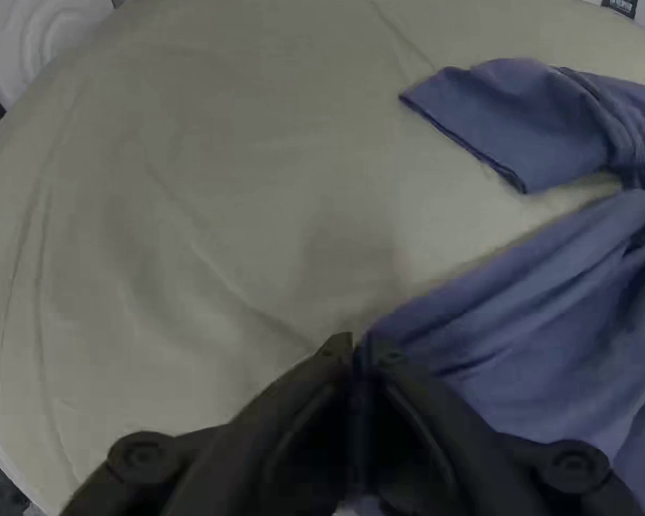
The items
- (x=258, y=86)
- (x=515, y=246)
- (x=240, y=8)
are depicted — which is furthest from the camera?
(x=240, y=8)

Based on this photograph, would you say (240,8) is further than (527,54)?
Yes

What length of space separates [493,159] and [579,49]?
360 millimetres

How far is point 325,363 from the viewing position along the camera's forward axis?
9.5cm

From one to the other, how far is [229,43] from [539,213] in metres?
0.359

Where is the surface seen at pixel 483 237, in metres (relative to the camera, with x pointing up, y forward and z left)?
(0.009, 0.146, -0.086)

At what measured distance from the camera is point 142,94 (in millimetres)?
253

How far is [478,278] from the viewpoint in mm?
129

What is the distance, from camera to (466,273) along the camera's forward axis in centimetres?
13.5

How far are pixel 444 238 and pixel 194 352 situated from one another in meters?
0.140

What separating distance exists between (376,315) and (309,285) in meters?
0.035

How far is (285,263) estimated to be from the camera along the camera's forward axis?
0.154 meters

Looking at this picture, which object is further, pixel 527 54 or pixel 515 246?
pixel 527 54

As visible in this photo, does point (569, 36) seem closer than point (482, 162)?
No

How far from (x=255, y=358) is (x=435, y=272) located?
0.313 feet

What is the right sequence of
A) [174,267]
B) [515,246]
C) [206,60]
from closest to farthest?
[515,246], [174,267], [206,60]

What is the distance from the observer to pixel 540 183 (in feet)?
0.496

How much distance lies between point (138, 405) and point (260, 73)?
27.0 cm

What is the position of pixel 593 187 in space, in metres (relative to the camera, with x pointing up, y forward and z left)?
(0.043, 0.149, -0.190)

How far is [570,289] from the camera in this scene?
0.121 m

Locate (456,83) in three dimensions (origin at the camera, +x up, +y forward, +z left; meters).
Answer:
(0.130, 0.183, -0.099)

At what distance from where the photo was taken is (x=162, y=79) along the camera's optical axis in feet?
0.860

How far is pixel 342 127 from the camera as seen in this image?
7.59 inches
